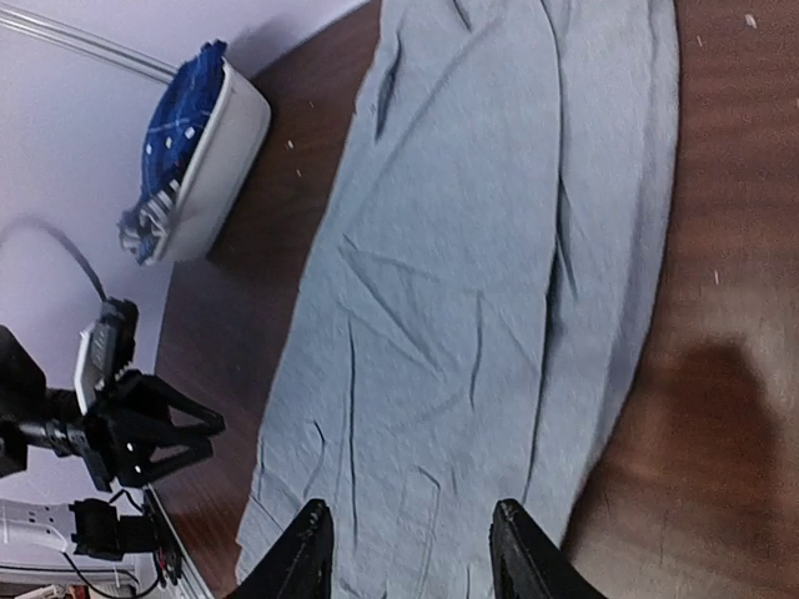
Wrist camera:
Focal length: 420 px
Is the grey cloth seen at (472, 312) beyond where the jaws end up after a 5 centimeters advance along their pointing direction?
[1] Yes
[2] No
[1]
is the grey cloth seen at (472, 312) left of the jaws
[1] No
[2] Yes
[1]
